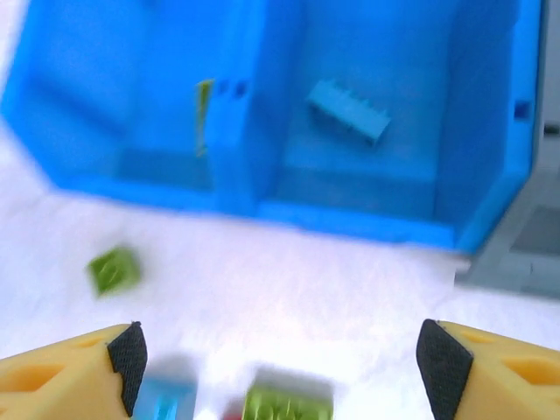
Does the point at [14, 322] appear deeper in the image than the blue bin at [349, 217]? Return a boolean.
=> True
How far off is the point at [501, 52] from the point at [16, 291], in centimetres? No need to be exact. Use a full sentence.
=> The straight-line distance between the point at [16, 291] and the point at [501, 52] is 42 centimetres.
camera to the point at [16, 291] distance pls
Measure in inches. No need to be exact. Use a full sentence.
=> The estimated depth of the point at [16, 291] from the camera is 13 inches.
